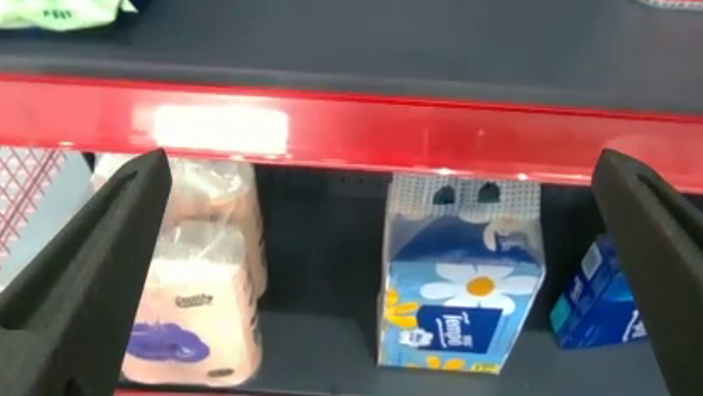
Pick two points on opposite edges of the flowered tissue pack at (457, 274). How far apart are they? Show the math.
True size ≈ 13.2 cm
Endpoints: (386, 270), (541, 279)
Apparent size = sqrt((541 - 386)^2 + (279 - 270)^2) = 155 px
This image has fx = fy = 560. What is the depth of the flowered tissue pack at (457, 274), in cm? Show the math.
Distance = focal length * true size / apparent size = 560 * 13.2 / 155 = 47.7 cm
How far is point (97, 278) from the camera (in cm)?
9.1
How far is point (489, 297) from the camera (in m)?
0.495
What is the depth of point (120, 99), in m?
0.284
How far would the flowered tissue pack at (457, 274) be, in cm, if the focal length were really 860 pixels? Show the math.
Distance = focal length * true size / apparent size = 860 * 13.2 / 155 = 73.2 cm
